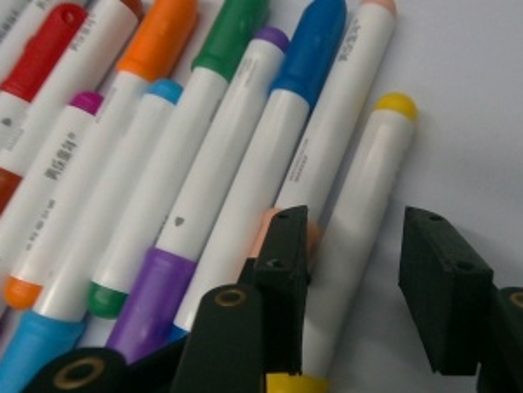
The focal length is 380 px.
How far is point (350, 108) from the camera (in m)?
0.126
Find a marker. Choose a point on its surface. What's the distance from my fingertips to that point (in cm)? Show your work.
Where the fingertips would meet: pixel (347, 230), depth: about 11.2 cm
Marker: pixel (110, 282), depth: about 11.8 cm
Ahead = object depth - fingertip depth = 11.8 - 11.2 = 0.6 cm
Right of the fingertips: about -7.4 cm
Down from the fingertips: about 1.7 cm
Straight-line distance = sqrt(ahead^2 + right^2 + down^2) = sqrt(0.6^2 + (-7.4)^2 + 1.7^2) = 7.6 cm
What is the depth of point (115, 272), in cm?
11.9
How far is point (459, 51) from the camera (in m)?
0.139
